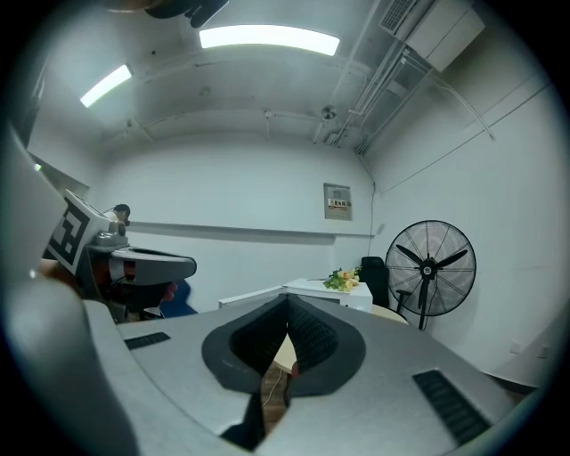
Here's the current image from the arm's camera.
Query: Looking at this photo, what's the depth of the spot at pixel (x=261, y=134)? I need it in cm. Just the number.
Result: 193.2
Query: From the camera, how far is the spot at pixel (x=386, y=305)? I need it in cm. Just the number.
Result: 141.7
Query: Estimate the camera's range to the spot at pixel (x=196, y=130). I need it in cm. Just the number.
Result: 171.2
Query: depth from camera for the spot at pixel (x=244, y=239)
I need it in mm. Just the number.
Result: 1729
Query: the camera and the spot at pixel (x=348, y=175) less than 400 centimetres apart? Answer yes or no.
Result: Yes
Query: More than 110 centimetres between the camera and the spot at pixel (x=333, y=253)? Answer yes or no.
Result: Yes
